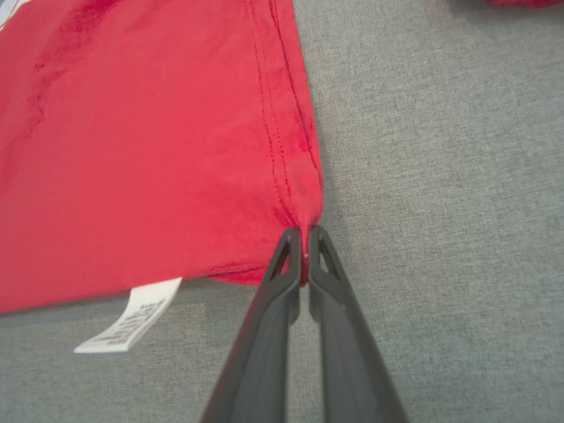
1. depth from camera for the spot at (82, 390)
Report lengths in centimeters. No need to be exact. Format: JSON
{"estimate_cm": 17}
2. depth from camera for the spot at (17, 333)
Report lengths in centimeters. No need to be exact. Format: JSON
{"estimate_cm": 19}
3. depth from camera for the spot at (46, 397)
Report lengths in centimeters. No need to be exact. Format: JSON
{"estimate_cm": 18}
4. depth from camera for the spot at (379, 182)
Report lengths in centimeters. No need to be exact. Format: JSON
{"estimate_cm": 15}
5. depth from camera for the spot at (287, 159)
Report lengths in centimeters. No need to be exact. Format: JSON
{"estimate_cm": 15}
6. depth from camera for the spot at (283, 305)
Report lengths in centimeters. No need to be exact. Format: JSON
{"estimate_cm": 7}
